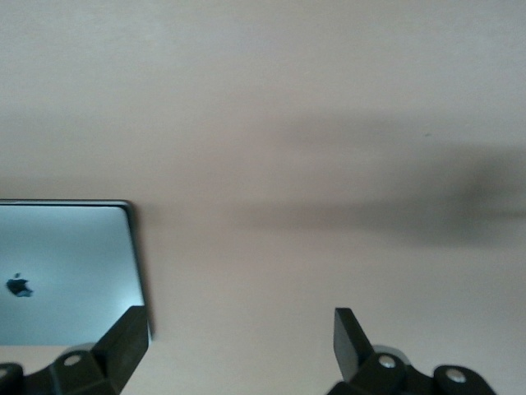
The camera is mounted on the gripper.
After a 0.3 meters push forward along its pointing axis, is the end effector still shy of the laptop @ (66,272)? No.
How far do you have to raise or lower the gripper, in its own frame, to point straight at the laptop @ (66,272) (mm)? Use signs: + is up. -57
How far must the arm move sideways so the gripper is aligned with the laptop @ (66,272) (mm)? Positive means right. -230
